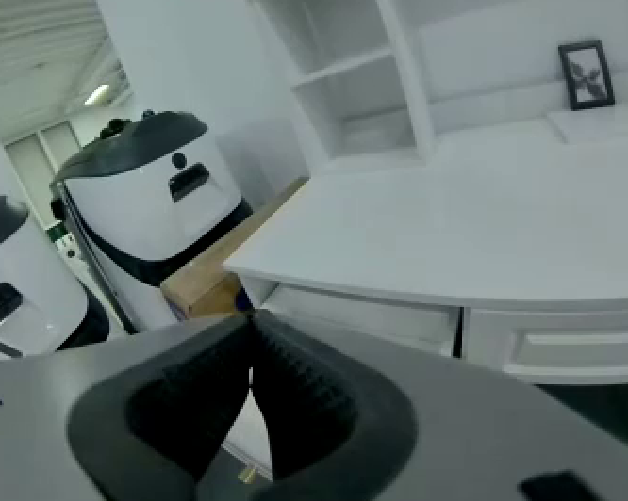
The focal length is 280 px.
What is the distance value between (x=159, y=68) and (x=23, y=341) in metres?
1.304

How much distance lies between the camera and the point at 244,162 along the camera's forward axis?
3.949ft

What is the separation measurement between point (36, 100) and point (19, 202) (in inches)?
184.60

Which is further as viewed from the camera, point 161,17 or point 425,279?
point 161,17

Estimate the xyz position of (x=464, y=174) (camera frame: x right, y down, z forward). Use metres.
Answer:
(0.302, -0.136, 0.537)

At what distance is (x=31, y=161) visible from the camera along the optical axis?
3.463 meters

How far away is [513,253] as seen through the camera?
351 millimetres

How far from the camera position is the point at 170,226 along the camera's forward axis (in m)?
0.805

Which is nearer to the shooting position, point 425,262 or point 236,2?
point 425,262

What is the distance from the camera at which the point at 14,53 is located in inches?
58.20

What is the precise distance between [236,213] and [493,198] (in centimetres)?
85.5

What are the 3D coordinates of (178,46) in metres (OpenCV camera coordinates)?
(-0.588, -0.900, 0.952)

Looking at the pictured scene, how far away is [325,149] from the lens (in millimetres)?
773

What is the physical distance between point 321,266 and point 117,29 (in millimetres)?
1738

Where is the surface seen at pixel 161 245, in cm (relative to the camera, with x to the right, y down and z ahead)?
(-46.0, 0.3, 79.9)

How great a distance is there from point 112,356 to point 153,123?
0.884 metres

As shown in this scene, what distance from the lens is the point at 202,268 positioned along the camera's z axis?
0.695m

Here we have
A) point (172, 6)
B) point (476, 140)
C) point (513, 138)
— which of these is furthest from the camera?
point (172, 6)

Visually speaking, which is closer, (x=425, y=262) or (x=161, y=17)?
(x=425, y=262)

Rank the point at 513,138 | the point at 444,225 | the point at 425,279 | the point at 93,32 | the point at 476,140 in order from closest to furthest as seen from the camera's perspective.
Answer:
the point at 425,279, the point at 444,225, the point at 513,138, the point at 476,140, the point at 93,32

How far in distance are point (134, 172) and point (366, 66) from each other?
0.760 m

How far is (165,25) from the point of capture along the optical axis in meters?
0.905

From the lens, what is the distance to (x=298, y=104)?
65.6 cm
